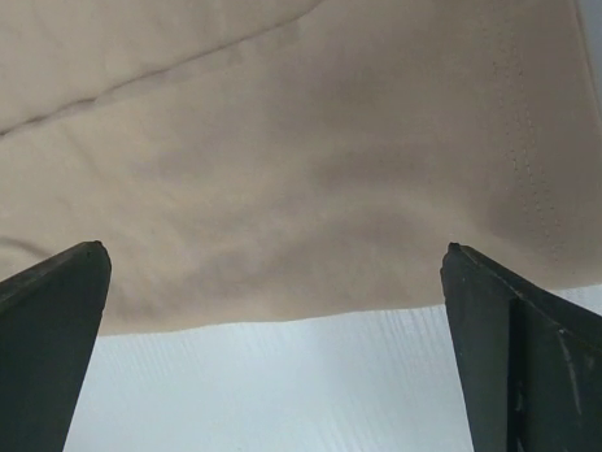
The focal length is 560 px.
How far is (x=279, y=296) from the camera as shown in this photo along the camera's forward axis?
0.23 metres

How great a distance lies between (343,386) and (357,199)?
8.3cm

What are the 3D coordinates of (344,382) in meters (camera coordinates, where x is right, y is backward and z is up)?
(0.018, -0.230, -0.063)

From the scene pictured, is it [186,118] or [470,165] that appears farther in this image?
[186,118]

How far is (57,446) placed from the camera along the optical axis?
12.2 cm

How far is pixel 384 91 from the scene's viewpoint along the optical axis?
17.6 centimetres

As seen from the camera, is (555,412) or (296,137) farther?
(296,137)

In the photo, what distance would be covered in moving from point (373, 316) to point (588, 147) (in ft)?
0.31

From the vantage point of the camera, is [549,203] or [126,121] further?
[126,121]

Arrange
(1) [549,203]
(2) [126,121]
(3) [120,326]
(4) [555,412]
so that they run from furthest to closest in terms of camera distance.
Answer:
(3) [120,326]
(2) [126,121]
(1) [549,203]
(4) [555,412]

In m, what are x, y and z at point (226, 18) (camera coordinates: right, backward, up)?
(-0.026, -0.190, 0.072)

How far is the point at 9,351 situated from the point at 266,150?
12.0cm

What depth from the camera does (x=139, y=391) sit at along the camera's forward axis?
0.948 feet

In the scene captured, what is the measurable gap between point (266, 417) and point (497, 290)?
174 millimetres

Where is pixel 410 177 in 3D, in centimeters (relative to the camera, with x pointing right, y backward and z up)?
(3.6, -18.3, 1.6)

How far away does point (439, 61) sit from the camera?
0.543ft

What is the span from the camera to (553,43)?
0.15 m

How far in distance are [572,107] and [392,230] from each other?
69 mm

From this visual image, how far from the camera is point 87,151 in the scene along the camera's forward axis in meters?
0.24

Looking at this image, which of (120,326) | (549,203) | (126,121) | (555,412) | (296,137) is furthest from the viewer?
(120,326)

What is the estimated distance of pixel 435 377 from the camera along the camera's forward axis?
0.21 metres

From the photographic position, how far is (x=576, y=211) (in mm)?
166

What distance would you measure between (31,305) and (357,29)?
0.402ft
